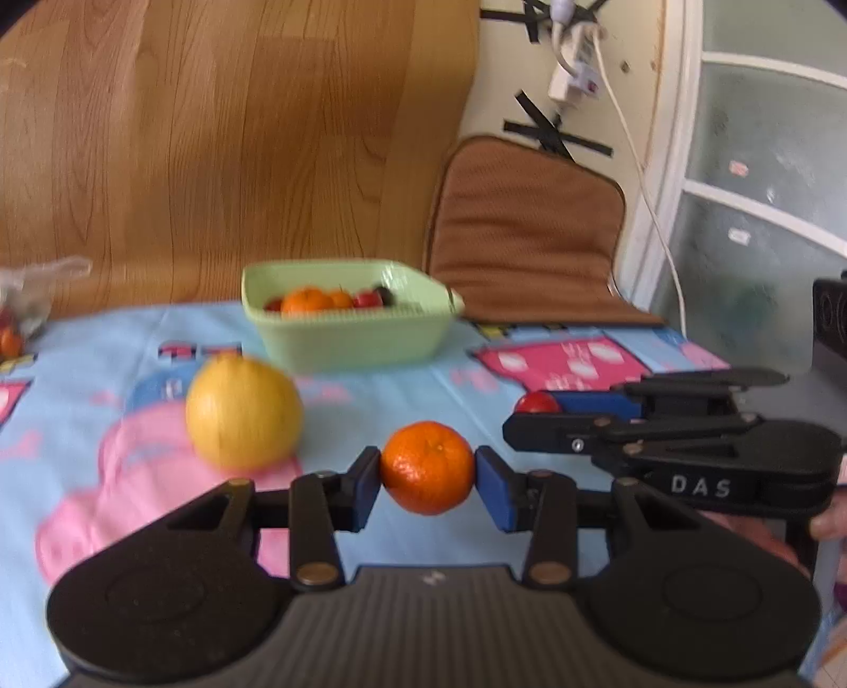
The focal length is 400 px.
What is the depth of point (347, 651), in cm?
4.3
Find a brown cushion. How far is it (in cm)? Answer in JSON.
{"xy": [524, 228], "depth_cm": 47.7}
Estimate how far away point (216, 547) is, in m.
0.060
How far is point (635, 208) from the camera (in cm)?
55.9
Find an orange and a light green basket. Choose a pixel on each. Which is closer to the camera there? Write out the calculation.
Orange: pixel (427, 469), depth ≈ 12.0 cm
Light green basket: pixel (404, 333), depth ≈ 25.1 cm
Compare the depths: 12.0 < 25.1
Closer: orange
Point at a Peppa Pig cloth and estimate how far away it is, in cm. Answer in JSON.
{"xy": [98, 454], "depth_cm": 14.6}
